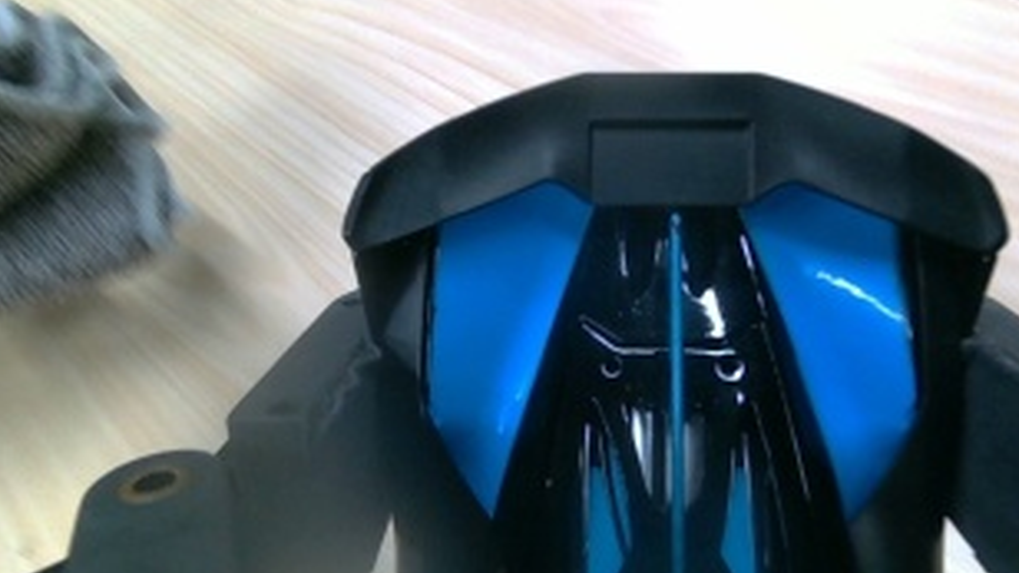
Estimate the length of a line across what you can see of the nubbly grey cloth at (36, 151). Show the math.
Actual span: about 7.8 cm
Opposite edges: (36, 18), (36, 296)
Span in the image = 296 - 18 = 278 px
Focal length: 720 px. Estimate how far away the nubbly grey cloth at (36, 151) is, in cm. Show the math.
Distance = focal length * actual span / span in the image = 720 * 7.8 / 278 = 20.2 cm
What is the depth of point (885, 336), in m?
0.071
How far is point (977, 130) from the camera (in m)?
0.221
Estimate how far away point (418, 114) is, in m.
0.285
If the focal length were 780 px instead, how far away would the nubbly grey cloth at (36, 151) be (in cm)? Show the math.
Distance = focal length * actual span / span in the image = 780 * 7.8 / 278 = 21.9 cm
